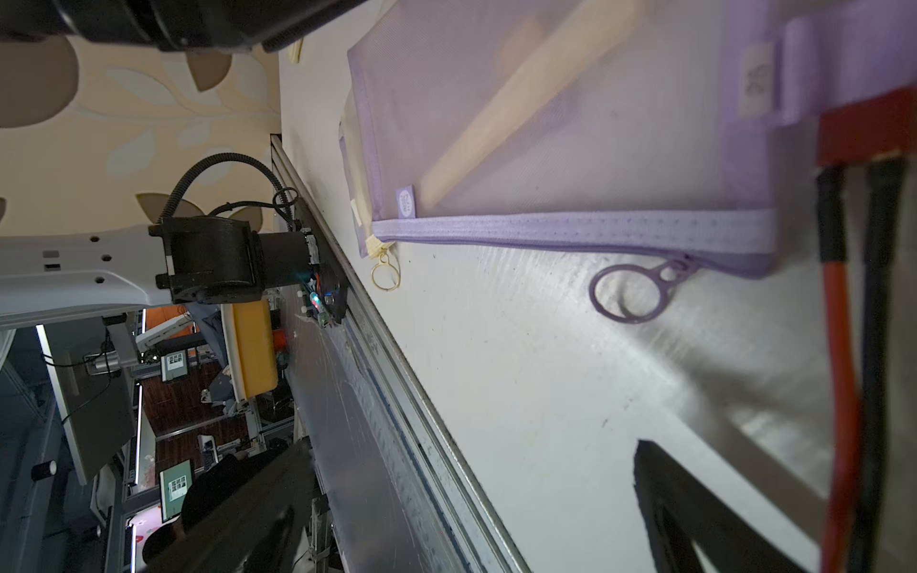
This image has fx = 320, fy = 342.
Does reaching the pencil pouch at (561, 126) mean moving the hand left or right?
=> Right, that's it.
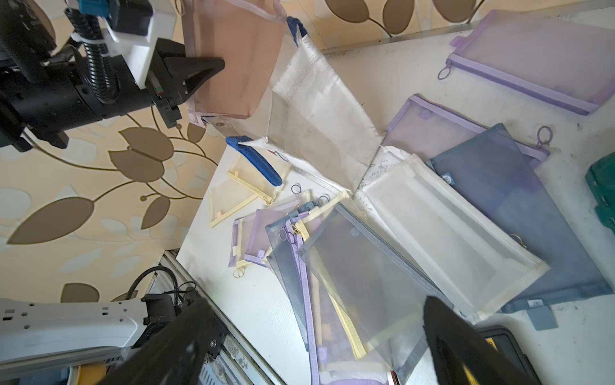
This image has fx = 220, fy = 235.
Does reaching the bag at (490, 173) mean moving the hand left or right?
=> Right, that's it.
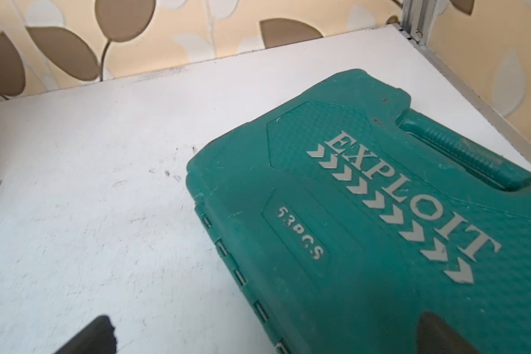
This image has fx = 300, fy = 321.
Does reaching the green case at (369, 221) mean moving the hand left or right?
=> Right, that's it.
